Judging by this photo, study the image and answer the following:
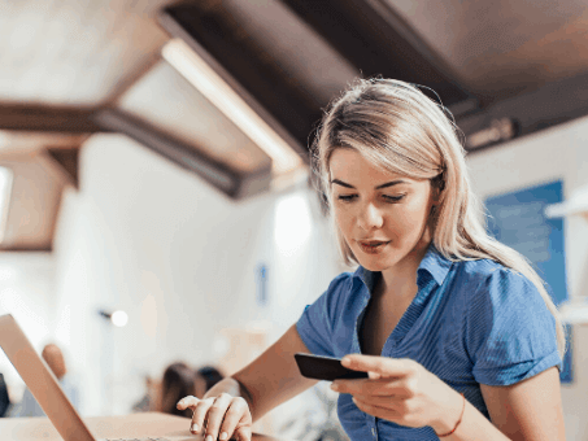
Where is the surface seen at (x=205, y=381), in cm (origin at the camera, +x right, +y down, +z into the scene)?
(-67, 123, 615)

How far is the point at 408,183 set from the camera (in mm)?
1194

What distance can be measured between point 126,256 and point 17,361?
842 cm

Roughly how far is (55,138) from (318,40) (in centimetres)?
563

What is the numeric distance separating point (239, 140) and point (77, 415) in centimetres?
645

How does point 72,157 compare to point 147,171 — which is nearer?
point 147,171

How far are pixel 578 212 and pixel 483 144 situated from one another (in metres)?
1.14

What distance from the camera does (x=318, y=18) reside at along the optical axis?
204 inches

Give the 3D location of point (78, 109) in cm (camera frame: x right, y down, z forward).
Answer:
(-232, -120, 865)

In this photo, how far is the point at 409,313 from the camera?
1250 mm

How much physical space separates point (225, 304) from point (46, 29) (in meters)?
3.14

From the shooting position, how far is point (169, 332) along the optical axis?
28.2 feet

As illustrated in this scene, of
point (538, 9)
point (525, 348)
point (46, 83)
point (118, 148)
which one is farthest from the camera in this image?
point (118, 148)

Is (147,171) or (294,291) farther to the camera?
(147,171)

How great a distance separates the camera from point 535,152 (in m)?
4.46

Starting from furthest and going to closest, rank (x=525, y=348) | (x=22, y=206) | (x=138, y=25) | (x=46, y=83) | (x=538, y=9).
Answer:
(x=22, y=206)
(x=46, y=83)
(x=138, y=25)
(x=538, y=9)
(x=525, y=348)

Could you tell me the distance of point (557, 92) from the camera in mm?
4319

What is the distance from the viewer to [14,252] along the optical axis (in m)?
12.4

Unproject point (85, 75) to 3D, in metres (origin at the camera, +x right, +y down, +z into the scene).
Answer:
(-1.96, -1.36, 7.53)

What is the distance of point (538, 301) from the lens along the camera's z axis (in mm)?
1141

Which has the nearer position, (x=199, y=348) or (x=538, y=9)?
(x=538, y=9)

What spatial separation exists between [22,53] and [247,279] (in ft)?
9.33

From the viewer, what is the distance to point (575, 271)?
4077mm
